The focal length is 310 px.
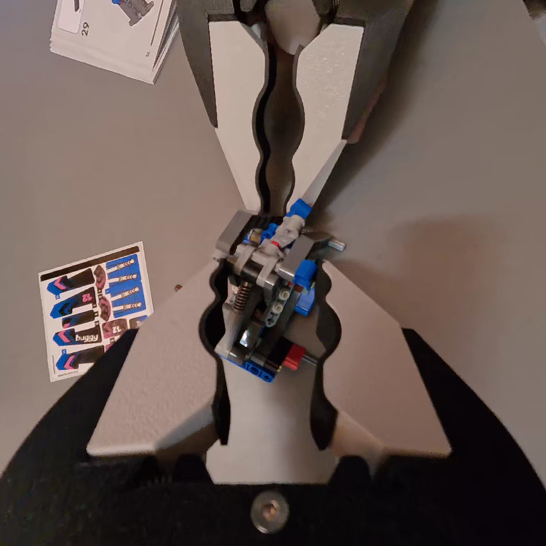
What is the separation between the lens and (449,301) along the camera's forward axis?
17.4 cm

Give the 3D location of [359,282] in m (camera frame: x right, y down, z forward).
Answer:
(0.052, 0.007, 0.186)

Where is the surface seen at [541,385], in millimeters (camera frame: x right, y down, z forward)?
(139, 59, 157)

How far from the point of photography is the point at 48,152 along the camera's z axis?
0.249 metres

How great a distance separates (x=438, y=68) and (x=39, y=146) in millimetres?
289

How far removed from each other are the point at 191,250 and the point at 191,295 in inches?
4.21

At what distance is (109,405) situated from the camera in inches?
2.72

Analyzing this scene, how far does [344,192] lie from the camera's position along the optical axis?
0.198 metres

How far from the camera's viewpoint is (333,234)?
0.194m

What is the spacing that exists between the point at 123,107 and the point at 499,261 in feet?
0.895

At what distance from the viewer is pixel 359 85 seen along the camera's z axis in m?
0.140

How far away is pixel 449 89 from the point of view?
19.8 cm

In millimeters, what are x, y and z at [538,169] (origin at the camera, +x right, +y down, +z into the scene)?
(148, -57, 179)

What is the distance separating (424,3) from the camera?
213mm

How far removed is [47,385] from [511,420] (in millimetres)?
285

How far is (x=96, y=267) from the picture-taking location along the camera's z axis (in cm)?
22.1

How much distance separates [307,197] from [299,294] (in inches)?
2.05
